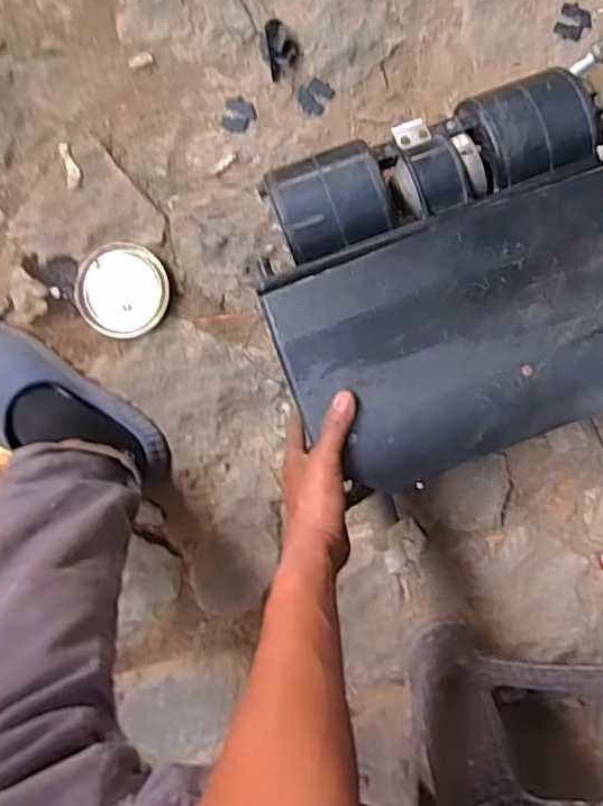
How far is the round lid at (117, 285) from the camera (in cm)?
75.5
